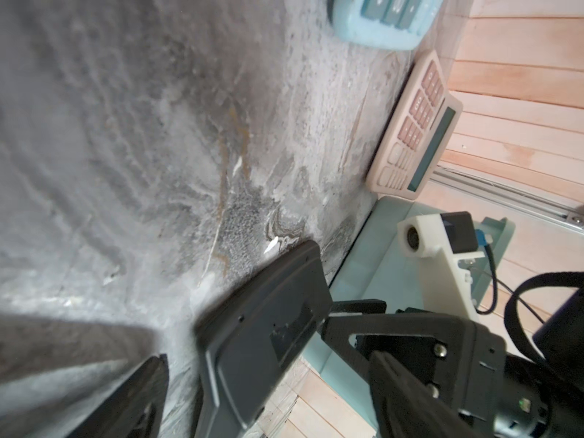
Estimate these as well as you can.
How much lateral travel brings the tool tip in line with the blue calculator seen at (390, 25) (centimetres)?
right 5.5 centimetres
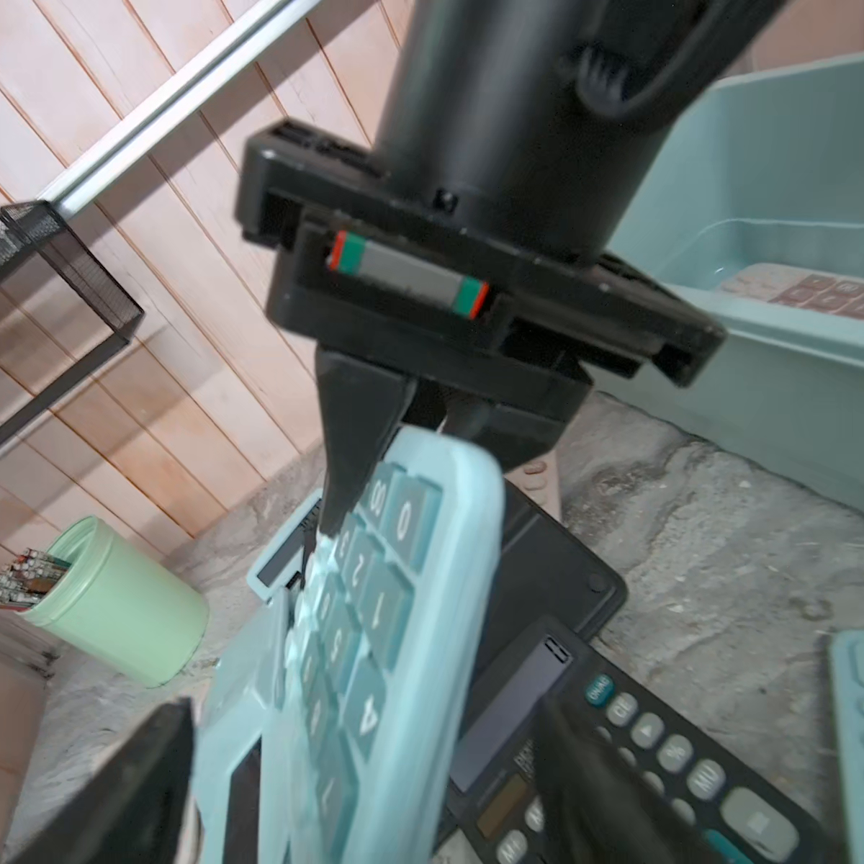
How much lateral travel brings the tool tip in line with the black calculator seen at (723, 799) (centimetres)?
right 15.5 centimetres
